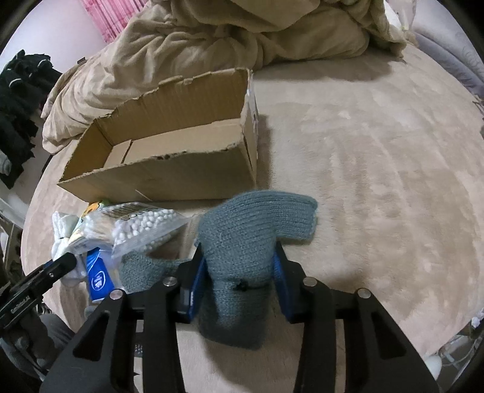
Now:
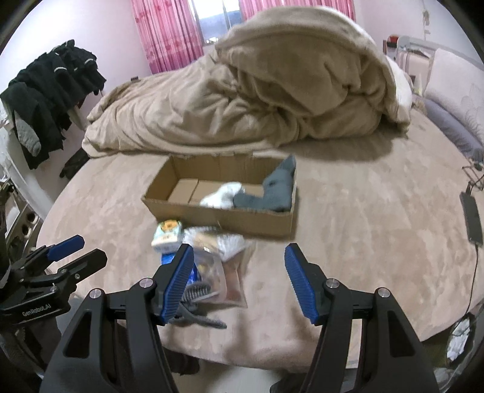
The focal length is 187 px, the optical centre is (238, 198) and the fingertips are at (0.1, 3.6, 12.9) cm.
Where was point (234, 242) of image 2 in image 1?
[150, 223]
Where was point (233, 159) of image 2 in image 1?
[160, 94]
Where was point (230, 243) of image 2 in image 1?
[140, 226]
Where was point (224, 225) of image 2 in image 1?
[152, 195]
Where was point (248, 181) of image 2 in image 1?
[192, 124]
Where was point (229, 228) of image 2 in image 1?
[160, 199]
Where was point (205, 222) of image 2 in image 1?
[127, 196]
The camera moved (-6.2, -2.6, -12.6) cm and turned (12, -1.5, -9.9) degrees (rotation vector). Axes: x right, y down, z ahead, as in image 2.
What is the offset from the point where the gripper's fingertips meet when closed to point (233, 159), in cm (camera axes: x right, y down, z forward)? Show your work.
Match in image 1: (160, 94)
Lens distortion: too large to triangulate
Depth ≈ 34.3 cm
Right of the camera ≈ -1.0 cm
Down from the camera ≈ -7.3 cm
Offset = (right, down, depth) − fingertips = (-1.0, -7.3, 34.3) − (0.1, 3.6, 12.9) = (-1.1, -10.9, 21.4) cm
Between the fingers? no
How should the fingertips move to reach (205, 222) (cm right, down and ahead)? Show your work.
Match in image 1: (127, 196)
Lens distortion: too large to triangulate
Depth ≈ 30.0 cm
Right of the camera ≈ -5.5 cm
Down from the camera ≈ 4.0 cm
Offset = (right, down, depth) − fingertips = (-5.5, 4.0, 30.0) − (0.1, 3.6, 12.9) = (-5.6, 0.4, 17.1) cm
Between the fingers? no
